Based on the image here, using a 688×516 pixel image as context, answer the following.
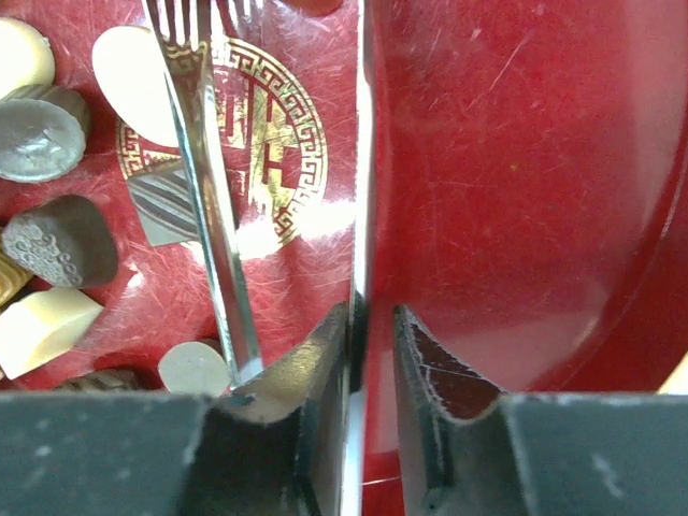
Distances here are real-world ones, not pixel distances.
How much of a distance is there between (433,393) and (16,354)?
0.151 metres

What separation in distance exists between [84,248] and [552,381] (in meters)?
0.167

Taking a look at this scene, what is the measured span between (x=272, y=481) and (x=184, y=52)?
4.88 inches

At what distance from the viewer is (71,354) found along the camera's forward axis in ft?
0.629

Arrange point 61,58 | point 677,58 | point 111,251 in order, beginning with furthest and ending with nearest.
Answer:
point 111,251, point 61,58, point 677,58

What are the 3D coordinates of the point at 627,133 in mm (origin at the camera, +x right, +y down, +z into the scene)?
(81, -35, 127)

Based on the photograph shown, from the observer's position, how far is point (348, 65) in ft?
0.439

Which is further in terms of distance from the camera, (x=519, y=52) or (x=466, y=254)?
(x=466, y=254)

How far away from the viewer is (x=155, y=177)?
14.1cm

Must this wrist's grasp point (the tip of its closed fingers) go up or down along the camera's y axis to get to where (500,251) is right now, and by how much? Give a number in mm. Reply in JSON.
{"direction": "up", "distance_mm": 20}

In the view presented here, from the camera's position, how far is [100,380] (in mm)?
179

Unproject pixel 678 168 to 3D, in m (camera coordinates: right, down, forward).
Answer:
(0.096, -0.026, 0.126)

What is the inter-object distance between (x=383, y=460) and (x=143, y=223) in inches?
4.95

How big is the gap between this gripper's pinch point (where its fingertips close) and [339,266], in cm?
1.9

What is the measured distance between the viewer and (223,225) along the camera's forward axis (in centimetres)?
15.2

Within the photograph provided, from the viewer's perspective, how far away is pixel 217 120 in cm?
14.6

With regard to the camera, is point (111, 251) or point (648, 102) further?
point (111, 251)

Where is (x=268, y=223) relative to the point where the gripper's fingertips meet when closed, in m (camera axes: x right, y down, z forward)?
(-0.033, -0.029, 0.006)

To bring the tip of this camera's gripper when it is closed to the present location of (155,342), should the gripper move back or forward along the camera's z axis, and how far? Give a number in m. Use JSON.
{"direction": "forward", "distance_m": 0.033}

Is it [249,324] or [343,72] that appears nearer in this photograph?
[343,72]

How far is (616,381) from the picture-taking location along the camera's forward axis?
0.140m

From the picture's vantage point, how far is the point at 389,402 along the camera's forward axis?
6.88 inches

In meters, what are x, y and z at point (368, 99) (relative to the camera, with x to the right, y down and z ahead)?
(0.007, -0.046, 0.135)

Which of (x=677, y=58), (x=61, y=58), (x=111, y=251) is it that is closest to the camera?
(x=677, y=58)

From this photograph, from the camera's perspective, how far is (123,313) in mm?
180

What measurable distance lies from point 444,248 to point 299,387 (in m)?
0.082

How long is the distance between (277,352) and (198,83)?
0.310 feet
